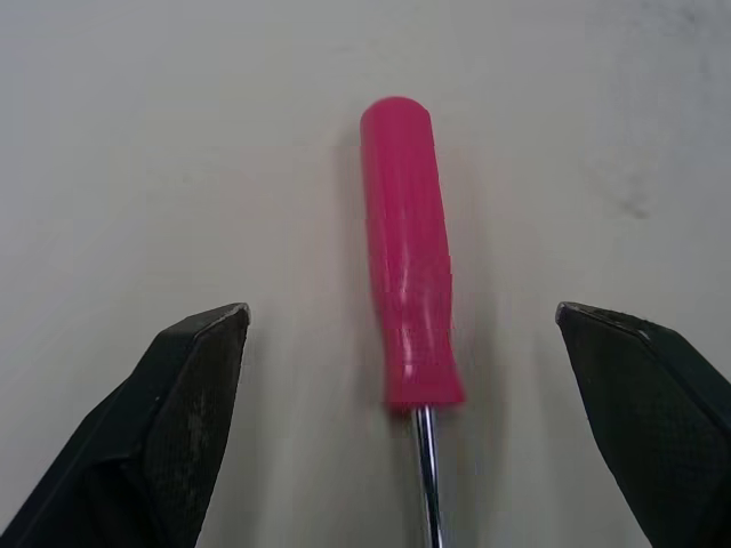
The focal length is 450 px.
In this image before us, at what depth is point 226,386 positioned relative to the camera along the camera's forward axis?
0.09m

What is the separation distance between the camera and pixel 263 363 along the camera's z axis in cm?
11.6

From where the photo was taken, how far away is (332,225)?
0.13 meters

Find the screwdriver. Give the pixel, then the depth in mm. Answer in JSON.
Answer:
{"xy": [410, 285], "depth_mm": 111}

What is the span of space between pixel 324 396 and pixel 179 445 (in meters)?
0.05

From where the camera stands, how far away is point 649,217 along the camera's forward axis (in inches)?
5.85

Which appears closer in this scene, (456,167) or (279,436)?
(279,436)

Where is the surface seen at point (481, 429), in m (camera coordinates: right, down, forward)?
(0.029, 0.040, 0.114)

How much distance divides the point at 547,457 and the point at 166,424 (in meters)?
0.09

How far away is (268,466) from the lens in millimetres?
106

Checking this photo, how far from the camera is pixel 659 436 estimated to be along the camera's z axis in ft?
0.22

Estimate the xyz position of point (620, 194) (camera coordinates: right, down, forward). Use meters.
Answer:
(0.086, -0.028, 0.151)

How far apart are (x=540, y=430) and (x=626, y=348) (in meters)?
0.05

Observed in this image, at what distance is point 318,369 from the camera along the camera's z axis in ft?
0.38

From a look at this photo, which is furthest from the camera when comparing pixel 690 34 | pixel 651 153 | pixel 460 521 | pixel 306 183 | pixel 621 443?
pixel 690 34

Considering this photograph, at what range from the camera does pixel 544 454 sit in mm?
112

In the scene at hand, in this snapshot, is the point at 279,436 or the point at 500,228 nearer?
the point at 279,436

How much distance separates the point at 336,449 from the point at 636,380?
6.8cm
